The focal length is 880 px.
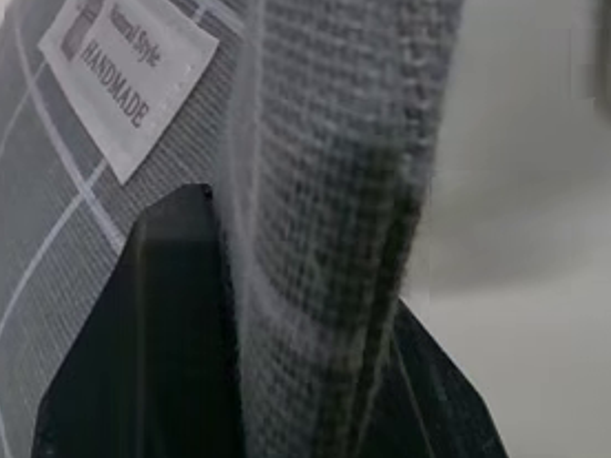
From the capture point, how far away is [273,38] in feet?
0.199

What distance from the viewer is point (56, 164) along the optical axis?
0.141 meters

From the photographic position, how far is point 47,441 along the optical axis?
62 mm

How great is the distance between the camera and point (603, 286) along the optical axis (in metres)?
0.154

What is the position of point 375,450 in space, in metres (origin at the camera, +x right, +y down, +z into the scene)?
(0.004, 0.015, 0.062)

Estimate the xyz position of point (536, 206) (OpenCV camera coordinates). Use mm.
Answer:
(41, -4, 168)

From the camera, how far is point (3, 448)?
0.141 m

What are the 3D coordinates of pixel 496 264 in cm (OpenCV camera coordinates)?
(3.3, 0.6, 16.2)

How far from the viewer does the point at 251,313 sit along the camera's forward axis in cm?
6.1

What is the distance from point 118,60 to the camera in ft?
0.441

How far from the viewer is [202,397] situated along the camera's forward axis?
63 mm

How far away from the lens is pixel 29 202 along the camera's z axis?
0.146 meters
